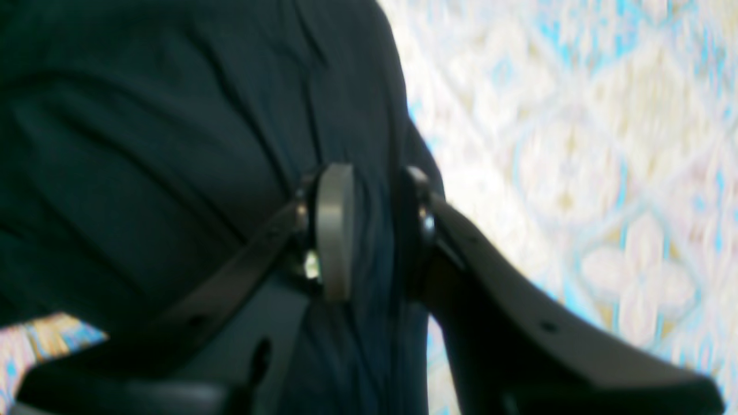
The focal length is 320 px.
Estimate how far from the lens point [256, 90] is.
a: 34cm
b: 24cm
=> b: 24cm
Estimate the distance between the camera and the t-shirt at pixel [173, 144].
a: 109cm
b: 64cm
c: 23cm
d: 38cm
=> c: 23cm
Determine whether point [403, 82] is positioned at a distance of less than 10cm from the camera.
a: No
b: Yes
=> a: No
how far is it point [586, 124] to the t-shirt at pixel [173, 144]
a: 53cm
b: 31cm
c: 18cm
=> b: 31cm
How far does the camera sit from point [586, 124]?
a: 6cm
b: 51cm
c: 25cm
d: 12cm
=> c: 25cm
How far does point [403, 82] sit from point [330, 318]?
a: 35cm
b: 18cm
c: 66cm
d: 10cm
=> b: 18cm
Camera-to-point [103, 192] range?
a: 22cm
b: 13cm
=> a: 22cm
